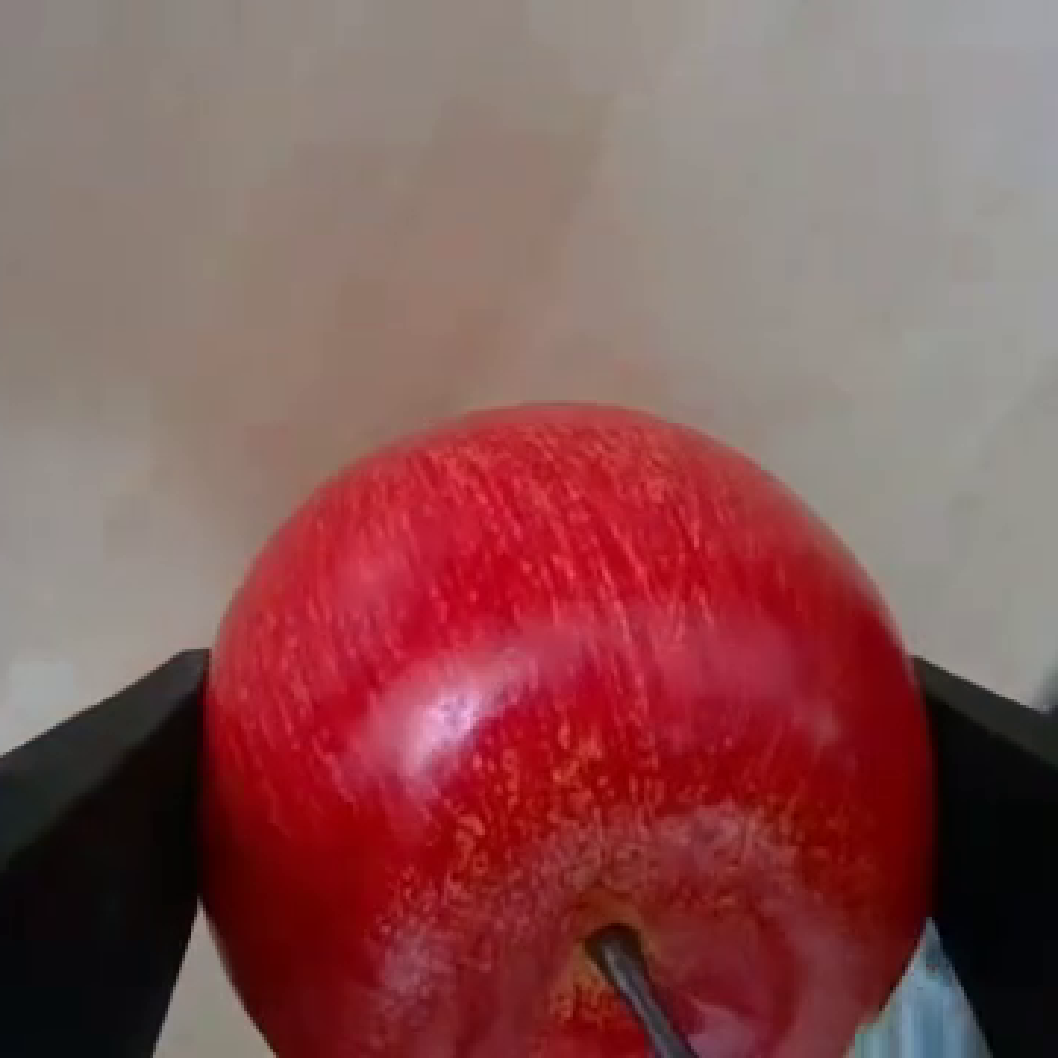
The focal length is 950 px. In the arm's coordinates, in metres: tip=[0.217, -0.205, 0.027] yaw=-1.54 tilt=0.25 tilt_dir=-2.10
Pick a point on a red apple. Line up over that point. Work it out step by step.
Red apple: at (568, 739)
Where the gripper would land: (572, 702)
Gap right in the image ≈ -0.009 m
Gap up in the image ≈ 0.018 m (measured in the arm's xy plane; from this camera angle, the point appears below the landing spot)
Image right, in the arm's axes = (cos(yaw), sin(yaw)) = (cos(-1.54), sin(-1.54)) = (0.031, -1.000)
Image up, in the arm's axes = (-sin(yaw), cos(yaw)) = (1.000, 0.031)
Move = gap right · image right + gap up · image up = -0.009 · (0.031, -1.000) + 0.018 · (1.000, 0.031) = (0.018, 0.010) m
New position = tip + move = (0.217, -0.205) + (0.018, 0.010) = (0.235, -0.195) m
Length of the move = √(0.018² + 0.010²) = 0.021 m
Lined up to begin with (within 0.02 m)? 0.021 ≥ 0.02, so no
